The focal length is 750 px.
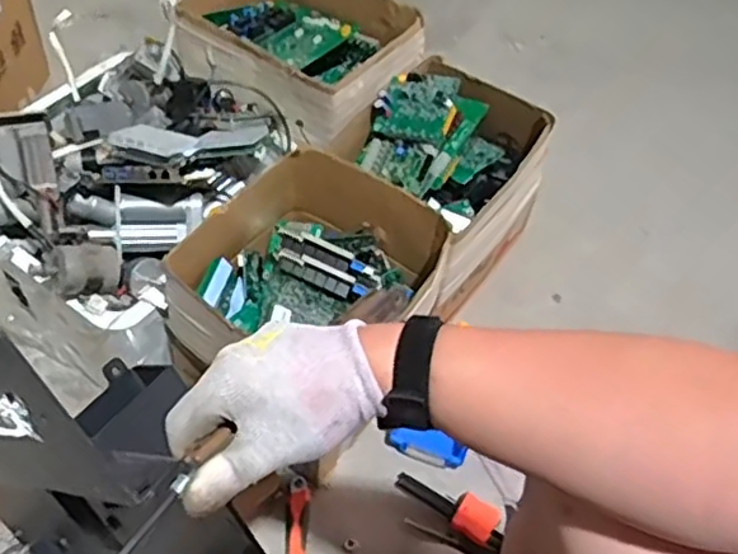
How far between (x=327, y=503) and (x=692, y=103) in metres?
1.15

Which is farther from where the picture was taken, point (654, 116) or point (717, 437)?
point (654, 116)

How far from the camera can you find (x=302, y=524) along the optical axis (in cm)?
93.7

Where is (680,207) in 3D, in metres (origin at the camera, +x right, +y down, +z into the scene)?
(0.656, -0.146, 1.581)

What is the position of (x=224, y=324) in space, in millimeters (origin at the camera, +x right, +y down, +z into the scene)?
(-155, 51, 800)

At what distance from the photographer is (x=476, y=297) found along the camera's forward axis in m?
1.20

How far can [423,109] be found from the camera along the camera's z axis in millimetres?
1034

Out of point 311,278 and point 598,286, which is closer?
point 311,278

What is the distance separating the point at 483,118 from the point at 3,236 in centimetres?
69.1

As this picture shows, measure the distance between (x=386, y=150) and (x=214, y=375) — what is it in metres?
0.69

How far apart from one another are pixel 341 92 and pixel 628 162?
844mm

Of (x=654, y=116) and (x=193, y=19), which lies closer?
(x=193, y=19)

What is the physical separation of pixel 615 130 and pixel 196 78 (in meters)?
0.95

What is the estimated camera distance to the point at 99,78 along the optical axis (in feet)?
3.77

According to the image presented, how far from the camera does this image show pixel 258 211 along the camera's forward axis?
38.73 inches

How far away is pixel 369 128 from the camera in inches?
42.23

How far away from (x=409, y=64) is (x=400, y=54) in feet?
0.07

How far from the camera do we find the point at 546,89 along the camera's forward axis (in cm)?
161.2

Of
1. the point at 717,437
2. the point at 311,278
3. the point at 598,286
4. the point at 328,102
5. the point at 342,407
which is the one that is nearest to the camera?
the point at 717,437

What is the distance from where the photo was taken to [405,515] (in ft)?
3.15

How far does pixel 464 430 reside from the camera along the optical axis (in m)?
0.42

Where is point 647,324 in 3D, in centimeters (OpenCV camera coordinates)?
(45.2, 7.7, 121.9)

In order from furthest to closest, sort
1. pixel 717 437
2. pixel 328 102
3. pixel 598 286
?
1. pixel 598 286
2. pixel 328 102
3. pixel 717 437
